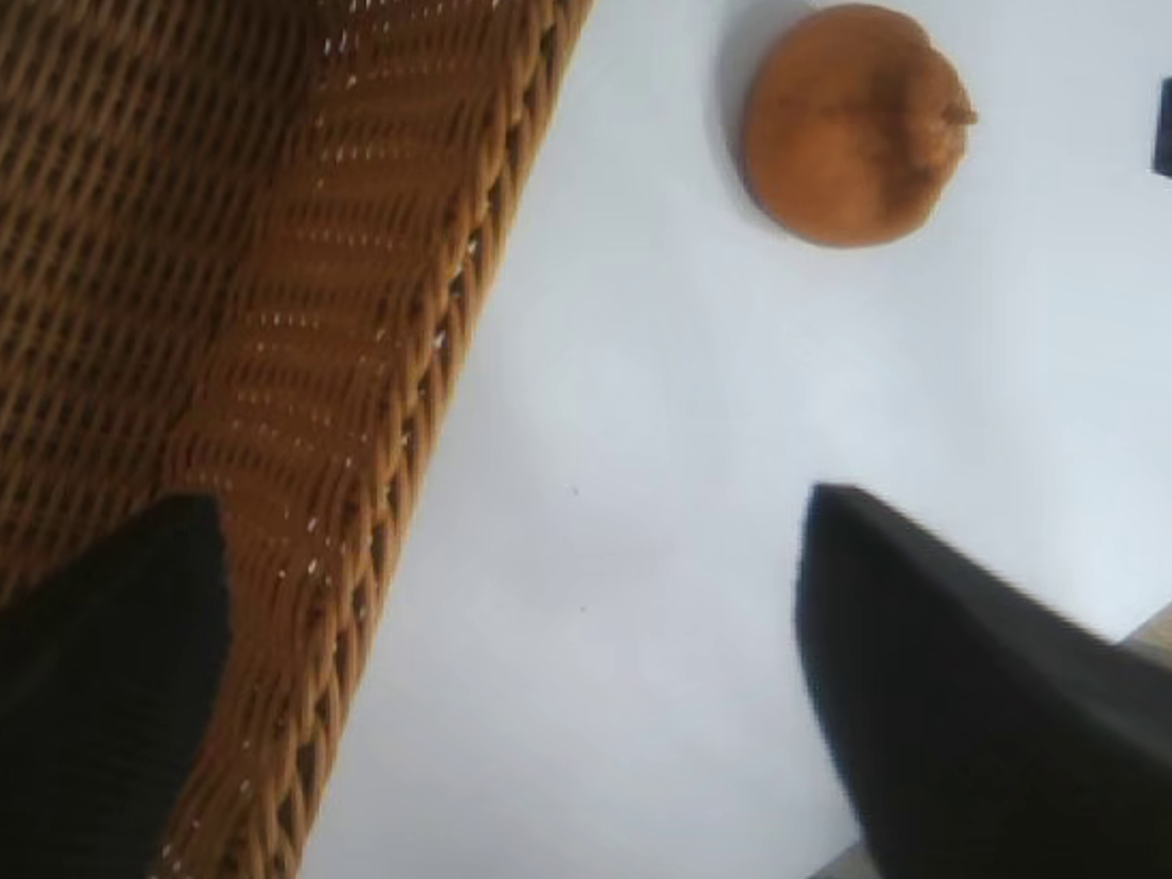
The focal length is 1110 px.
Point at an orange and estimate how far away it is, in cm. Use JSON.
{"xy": [851, 123], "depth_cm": 38.4}
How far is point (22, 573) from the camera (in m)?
0.287
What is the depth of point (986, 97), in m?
0.487
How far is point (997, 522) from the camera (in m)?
0.520
